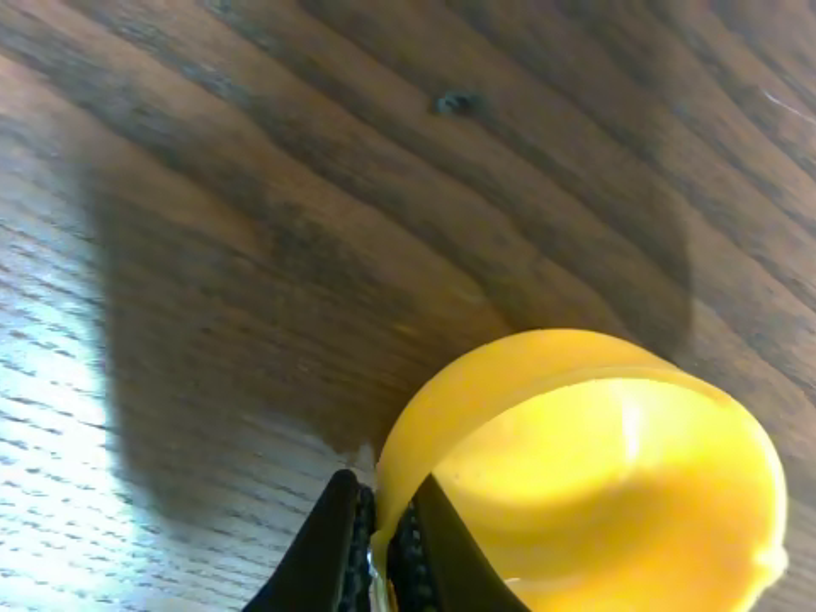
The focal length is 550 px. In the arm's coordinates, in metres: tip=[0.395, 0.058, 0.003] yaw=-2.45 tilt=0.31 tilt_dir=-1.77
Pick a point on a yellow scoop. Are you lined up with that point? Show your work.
Yellow scoop: pixel (606, 466)
Spot straight below the gripper: (363, 466)
Offset right in the picture ≈ 0.045 m
Offset up in the picture ≈ 0.001 m
Picture right, in the arm's axes = (cos(yaw), sin(yaw)) = (cos(-2.45), sin(-2.45)) = (-0.770, -0.638)
Picture up, in the arm's axes = (-sin(yaw), cos(yaw)) = (0.638, -0.770)
Move = offset right * picture right + offset up * picture up = 0.045 * (-0.770, -0.638) + 0.001 * (0.638, -0.770) = (-0.034, -0.029) m
Target = tip + move = (0.395, 0.058) + (-0.034, -0.029) = (0.361, 0.029) m
Length of the move = sqrt((-0.034)^2 + (-0.029)^2) = 0.045 m
Lined up (within 0.02 m)? 0.045 >= 0.02, so no
